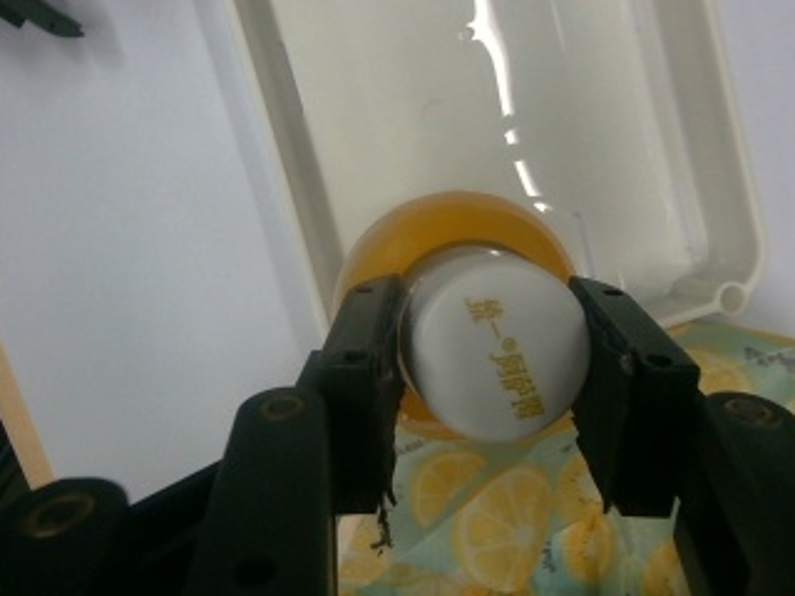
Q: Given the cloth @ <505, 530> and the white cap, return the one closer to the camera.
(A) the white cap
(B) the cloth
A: A
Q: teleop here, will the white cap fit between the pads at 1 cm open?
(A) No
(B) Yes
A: A
